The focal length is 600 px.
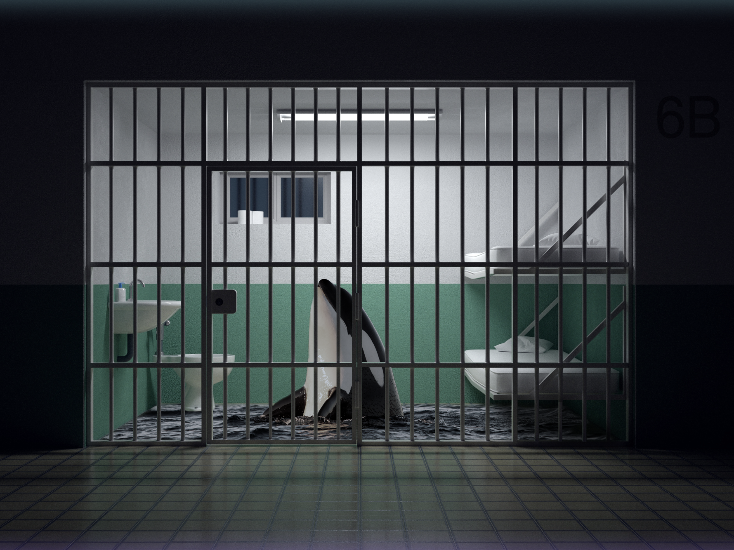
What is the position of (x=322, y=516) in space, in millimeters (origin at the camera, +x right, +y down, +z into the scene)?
(-218, 1194, 2952)

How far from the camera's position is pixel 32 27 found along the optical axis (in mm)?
4148

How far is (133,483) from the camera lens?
3.48 metres

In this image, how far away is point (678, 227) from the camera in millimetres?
4249

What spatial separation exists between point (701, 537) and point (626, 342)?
1788mm

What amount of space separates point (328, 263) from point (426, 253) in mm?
2308

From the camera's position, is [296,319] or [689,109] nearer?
[689,109]

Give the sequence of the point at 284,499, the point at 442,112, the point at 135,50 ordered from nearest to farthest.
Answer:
the point at 284,499 → the point at 135,50 → the point at 442,112

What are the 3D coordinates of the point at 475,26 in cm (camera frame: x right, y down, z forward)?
(76, -174, 419)

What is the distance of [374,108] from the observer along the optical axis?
578 centimetres

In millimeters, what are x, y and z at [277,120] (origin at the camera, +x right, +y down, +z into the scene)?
(-914, -1588, 6125)

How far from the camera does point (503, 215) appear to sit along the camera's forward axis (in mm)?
6387

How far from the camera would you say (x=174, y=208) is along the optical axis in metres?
6.20

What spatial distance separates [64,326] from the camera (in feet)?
13.7

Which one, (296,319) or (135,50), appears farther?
(296,319)

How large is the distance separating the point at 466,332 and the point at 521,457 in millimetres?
2426

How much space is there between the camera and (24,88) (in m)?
4.15

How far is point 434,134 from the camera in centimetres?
643

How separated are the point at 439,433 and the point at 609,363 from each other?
137 cm

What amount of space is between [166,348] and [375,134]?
3167 mm

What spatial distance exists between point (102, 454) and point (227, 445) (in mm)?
838

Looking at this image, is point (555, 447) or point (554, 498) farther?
point (555, 447)

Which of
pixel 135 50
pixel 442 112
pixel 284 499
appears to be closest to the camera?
pixel 284 499
